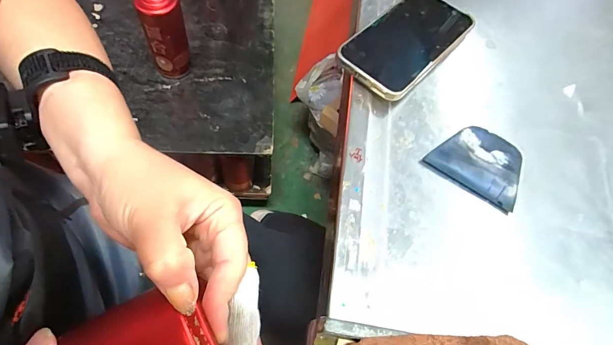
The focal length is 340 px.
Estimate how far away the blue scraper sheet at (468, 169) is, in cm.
29.5
